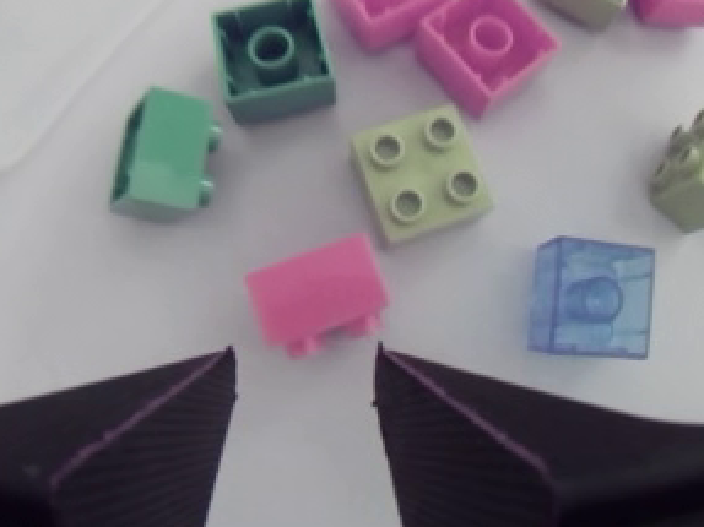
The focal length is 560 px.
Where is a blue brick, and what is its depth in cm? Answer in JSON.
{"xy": [594, 295], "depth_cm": 13.4}
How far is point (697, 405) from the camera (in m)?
0.143
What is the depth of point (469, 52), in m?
0.154
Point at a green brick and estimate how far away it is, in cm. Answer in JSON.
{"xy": [175, 153], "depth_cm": 14.2}
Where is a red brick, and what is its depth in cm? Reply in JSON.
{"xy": [320, 290], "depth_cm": 13.1}
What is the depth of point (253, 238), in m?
0.166
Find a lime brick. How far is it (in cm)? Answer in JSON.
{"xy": [425, 175], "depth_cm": 14.7}
